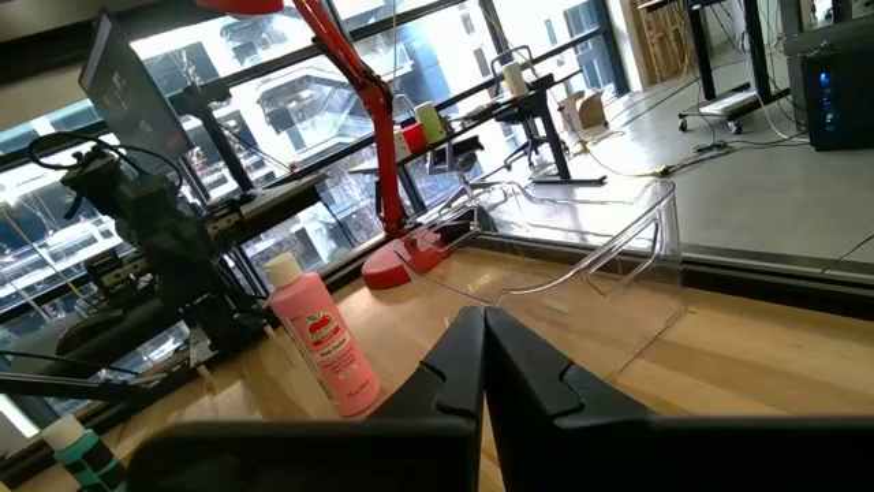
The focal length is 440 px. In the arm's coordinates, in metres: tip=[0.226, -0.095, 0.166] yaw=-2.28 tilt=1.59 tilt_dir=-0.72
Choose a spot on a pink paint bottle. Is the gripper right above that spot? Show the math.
Pink paint bottle: pixel (302, 302)
Going straight down, the gripper lands: below the picture
Offset right in the picture ≈ -0.169 m
Offset up in the picture ≈ 0.248 m
Picture right, in the arm's axes = (cos(yaw), sin(yaw)) = (cos(-2.28), sin(-2.28)) = (-0.651, -0.759)
Picture up, in the arm's axes = (-sin(yaw), cos(yaw)) = (0.759, -0.651)
Move = offset right × picture right + offset up × picture up = -0.169 × (-0.651, -0.759) + 0.248 × (0.759, -0.651) = (0.298, -0.033) m
New position = tip + move = (0.226, -0.095) + (0.298, -0.033) = (0.524, -0.128) m
Distance to move = √(0.298² + (-0.033)²) = 0.300 m
Lined up (within 0.02 m)? 0.300 ≥ 0.02, so no
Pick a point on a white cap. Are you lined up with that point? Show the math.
White cap: pixel (283, 271)
Going straight down, the gripper lands: below the picture
Offset right in the picture ≈ -0.176 m
Offset up in the picture ≈ 0.260 m
Picture right, in the arm's axes = (cos(yaw), sin(yaw)) = (cos(-2.28), sin(-2.28)) = (-0.651, -0.759)
Picture up, in the arm's axes = (-sin(yaw), cos(yaw)) = (0.759, -0.651)
Move = offset right × picture right + offset up × picture up = -0.176 × (-0.651, -0.759) + 0.260 × (0.759, -0.651) = (0.312, -0.036) m
New position = tip + move = (0.226, -0.095) + (0.312, -0.036) = (0.538, -0.131) m
Distance to move = √(0.312² + (-0.036)²) = 0.314 m
Lined up (within 0.02 m)? 0.314 ≥ 0.02, so no
